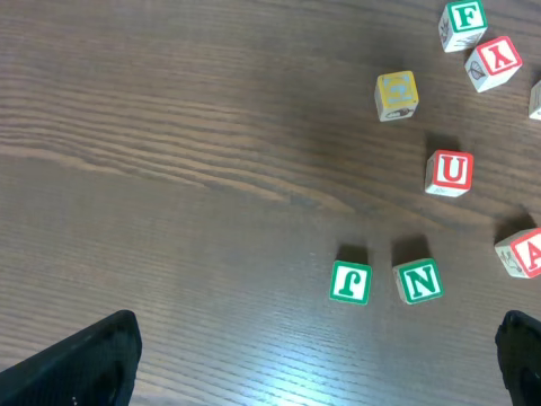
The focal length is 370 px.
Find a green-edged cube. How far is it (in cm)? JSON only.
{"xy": [351, 283], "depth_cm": 28.7}
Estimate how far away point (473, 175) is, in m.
0.32
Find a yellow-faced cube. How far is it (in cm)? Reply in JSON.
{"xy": [396, 89], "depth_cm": 31.1}
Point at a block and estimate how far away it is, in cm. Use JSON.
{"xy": [494, 63], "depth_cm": 30.9}
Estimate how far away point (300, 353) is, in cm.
31.0
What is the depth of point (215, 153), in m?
0.34
